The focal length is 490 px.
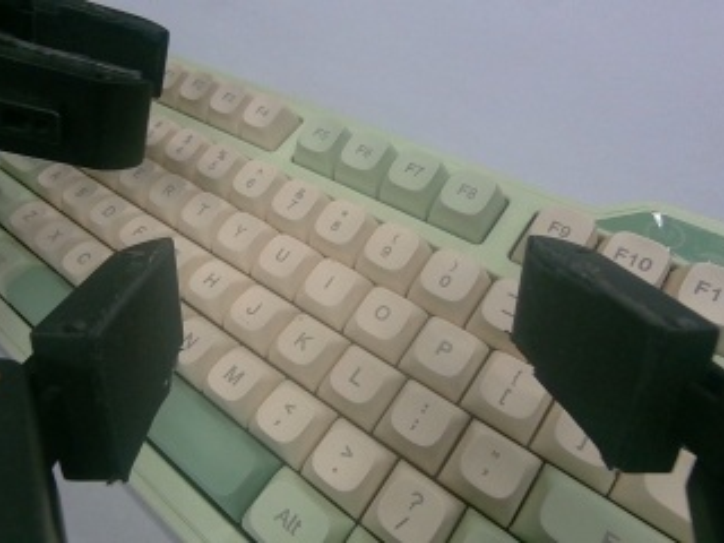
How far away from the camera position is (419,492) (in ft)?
0.37

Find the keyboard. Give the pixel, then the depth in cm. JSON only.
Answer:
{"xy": [333, 281], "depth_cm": 14.4}

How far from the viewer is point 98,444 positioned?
66mm

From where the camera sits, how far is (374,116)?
0.761 feet

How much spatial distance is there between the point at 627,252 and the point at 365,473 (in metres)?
0.09

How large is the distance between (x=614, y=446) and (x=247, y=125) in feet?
0.51

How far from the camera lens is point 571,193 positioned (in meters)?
0.20

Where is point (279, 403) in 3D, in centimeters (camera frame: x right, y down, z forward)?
(-2.2, 3.4, 12.6)

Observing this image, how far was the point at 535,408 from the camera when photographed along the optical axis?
0.391 feet

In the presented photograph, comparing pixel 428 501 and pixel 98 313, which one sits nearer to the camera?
pixel 98 313

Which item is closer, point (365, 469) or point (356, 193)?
point (365, 469)

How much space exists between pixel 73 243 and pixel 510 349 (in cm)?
14.7

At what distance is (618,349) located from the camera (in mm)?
75

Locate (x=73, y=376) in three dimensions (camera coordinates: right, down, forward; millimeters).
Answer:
(-39, 14, 63)

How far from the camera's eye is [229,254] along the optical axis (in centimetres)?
15.7

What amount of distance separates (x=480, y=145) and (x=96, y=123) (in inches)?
6.11

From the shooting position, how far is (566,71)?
236mm

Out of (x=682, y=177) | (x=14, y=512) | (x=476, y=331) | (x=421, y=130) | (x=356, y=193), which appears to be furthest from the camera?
(x=421, y=130)
